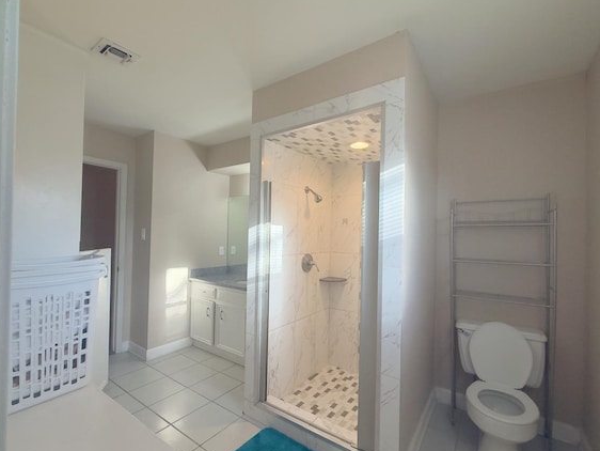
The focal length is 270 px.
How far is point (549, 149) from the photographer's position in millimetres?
1960

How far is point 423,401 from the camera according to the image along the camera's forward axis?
198 cm

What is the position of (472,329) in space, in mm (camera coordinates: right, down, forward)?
(1329, 802, 2039)

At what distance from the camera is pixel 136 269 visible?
3289 millimetres

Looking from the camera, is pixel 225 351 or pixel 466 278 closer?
pixel 466 278

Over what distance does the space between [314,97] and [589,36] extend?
163 centimetres

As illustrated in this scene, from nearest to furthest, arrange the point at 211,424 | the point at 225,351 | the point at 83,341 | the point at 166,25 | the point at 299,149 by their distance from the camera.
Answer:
the point at 83,341
the point at 166,25
the point at 211,424
the point at 299,149
the point at 225,351

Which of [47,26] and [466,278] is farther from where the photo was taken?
[466,278]

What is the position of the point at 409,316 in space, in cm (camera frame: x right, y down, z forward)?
(67, 56, 164)

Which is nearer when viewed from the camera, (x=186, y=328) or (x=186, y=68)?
(x=186, y=68)

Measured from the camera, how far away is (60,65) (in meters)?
1.78

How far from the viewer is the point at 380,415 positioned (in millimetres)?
1492

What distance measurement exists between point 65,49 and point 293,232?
6.53 feet

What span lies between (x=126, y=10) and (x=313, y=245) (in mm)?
2211

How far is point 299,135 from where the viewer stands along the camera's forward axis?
7.09 ft

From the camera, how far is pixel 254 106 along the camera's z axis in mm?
2232

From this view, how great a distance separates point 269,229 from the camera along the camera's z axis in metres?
2.16

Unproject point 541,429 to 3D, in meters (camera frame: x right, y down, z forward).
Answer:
(1.74, 1.47, 1.87)

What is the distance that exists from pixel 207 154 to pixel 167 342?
2.37 metres

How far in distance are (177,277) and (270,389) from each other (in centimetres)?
182

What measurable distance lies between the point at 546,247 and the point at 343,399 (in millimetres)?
2080

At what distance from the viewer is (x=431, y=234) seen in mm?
2206

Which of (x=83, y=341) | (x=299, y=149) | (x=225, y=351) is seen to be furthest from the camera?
(x=225, y=351)
